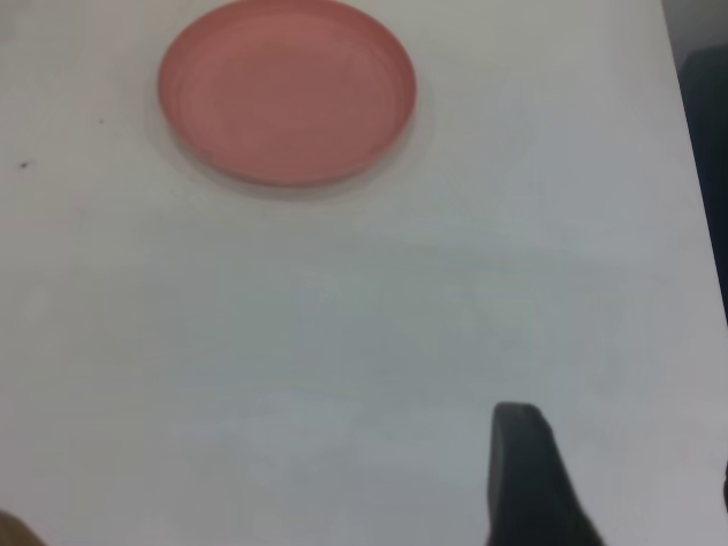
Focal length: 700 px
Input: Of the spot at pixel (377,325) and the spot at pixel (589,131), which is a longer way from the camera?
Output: spot at pixel (589,131)
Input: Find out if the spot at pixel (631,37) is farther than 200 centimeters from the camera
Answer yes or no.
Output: no
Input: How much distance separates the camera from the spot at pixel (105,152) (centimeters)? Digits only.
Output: 53.9
